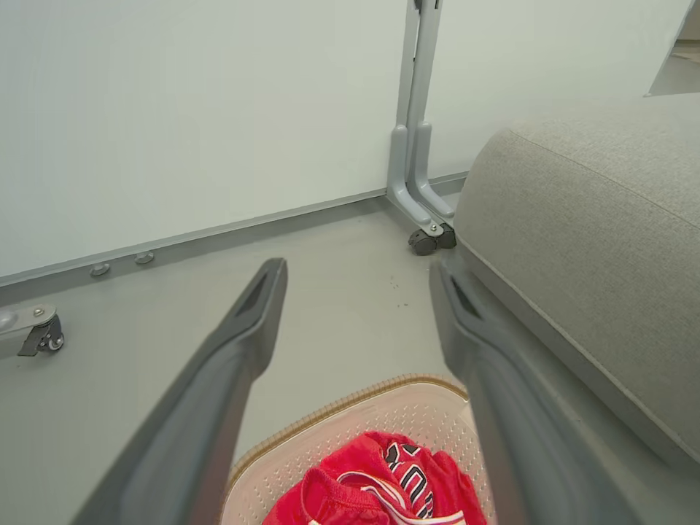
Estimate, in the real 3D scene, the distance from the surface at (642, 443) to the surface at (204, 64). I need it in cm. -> 87.9 cm
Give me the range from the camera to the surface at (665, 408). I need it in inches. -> 16.1 in
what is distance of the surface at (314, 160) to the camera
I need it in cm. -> 75.5 cm
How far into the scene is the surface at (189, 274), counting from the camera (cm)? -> 74.4 cm
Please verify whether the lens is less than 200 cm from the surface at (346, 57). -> Yes
